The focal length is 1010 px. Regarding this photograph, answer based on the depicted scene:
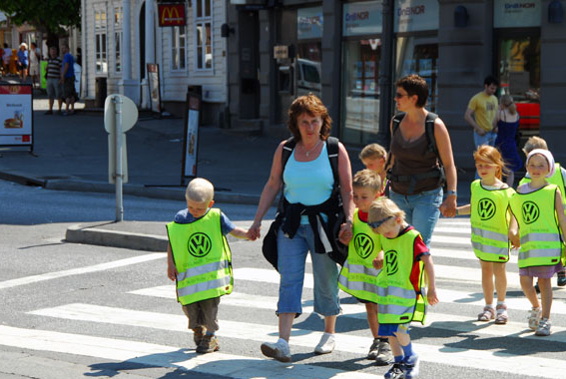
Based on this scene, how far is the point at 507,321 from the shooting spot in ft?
25.8

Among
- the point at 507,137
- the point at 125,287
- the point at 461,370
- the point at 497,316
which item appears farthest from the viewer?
the point at 507,137

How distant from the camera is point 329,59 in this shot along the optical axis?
2276 cm

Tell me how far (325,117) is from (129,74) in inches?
1109

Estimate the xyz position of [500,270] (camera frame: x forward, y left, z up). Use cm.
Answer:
(783, -169, -63)

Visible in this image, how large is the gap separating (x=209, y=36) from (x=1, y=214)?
1580cm

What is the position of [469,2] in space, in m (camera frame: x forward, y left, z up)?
(18.52, -3.43, 3.44)

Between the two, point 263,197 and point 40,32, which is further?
point 40,32

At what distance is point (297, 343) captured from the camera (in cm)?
720

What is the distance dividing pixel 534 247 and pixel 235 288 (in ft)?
9.92

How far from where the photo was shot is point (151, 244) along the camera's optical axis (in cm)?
1145

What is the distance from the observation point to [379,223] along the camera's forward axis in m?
6.15

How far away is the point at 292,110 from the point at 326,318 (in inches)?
56.4

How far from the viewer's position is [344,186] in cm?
666

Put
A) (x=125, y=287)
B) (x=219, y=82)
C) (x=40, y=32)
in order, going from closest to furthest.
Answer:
(x=125, y=287)
(x=219, y=82)
(x=40, y=32)

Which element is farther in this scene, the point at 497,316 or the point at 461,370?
the point at 497,316

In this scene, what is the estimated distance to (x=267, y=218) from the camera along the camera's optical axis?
14.6 meters

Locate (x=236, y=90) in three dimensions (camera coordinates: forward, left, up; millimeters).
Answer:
(27004, 1258, 2662)

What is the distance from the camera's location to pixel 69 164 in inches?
822

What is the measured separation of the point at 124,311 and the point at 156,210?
6.34 metres

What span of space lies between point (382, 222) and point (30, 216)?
913 centimetres

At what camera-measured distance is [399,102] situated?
24.1 ft

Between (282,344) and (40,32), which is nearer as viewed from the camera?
(282,344)
